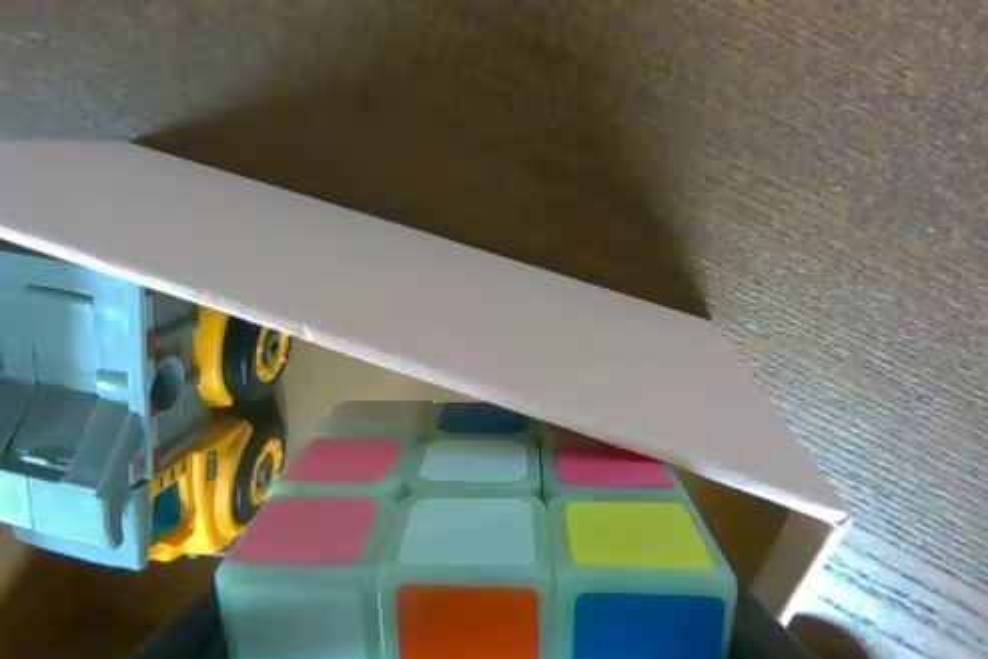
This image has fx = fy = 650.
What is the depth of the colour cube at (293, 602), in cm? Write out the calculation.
Actual size: about 1.9 cm
Edges: (219, 602), (375, 602)
Apparent size = 375 - 219 = 156 px
Depth = focal length * actual size / apparent size = 650 * 1.9 / 156 = 7.9 cm
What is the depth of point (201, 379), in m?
0.174
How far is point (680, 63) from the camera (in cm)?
16.7
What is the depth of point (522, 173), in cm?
18.3
